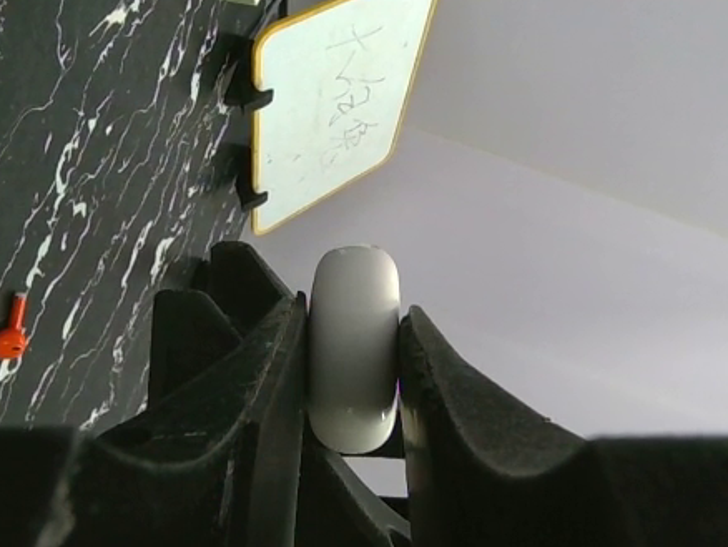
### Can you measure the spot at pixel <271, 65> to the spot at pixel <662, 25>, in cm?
around 34.5 cm

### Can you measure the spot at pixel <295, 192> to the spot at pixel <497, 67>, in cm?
around 26.1 cm

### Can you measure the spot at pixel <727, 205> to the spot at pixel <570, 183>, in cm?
around 19.1 cm

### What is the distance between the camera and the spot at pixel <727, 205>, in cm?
around 81.1 cm

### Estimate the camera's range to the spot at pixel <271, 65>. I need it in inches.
around 20.5 in

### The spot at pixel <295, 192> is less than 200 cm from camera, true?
yes

